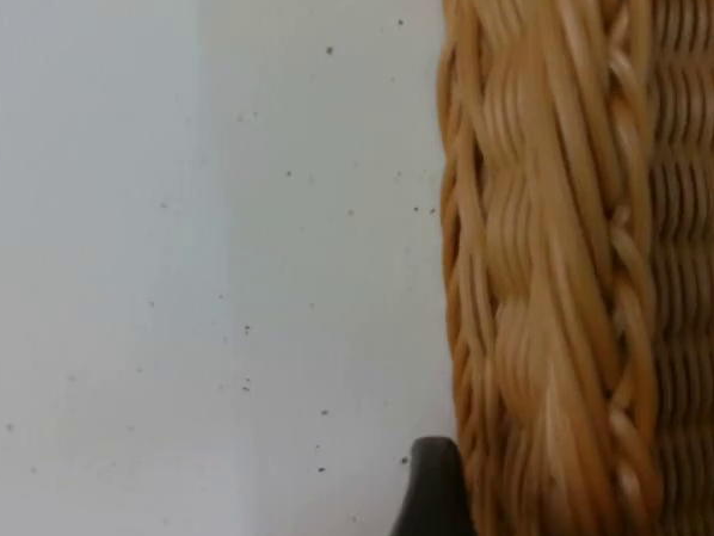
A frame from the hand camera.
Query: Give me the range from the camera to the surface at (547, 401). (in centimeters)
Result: 10.7 centimeters
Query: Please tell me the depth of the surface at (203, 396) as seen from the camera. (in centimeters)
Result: 14.4 centimeters
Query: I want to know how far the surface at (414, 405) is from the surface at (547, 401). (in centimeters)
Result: 5.5 centimeters
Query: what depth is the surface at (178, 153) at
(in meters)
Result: 0.140 meters
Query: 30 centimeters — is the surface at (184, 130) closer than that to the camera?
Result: Yes
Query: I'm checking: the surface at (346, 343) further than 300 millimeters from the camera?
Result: No
